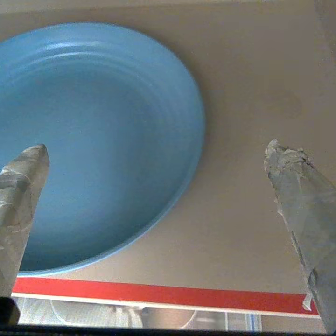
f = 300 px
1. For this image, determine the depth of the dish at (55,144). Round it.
The camera is 9 in from the dish at (55,144).
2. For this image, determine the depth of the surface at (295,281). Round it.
The camera is 7 in from the surface at (295,281).
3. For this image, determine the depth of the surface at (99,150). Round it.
The camera is 8 in from the surface at (99,150).
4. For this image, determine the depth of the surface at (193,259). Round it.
The camera is 7 in from the surface at (193,259).
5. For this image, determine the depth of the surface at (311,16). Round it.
The camera is 11 in from the surface at (311,16).
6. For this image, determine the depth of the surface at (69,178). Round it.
The camera is 8 in from the surface at (69,178).
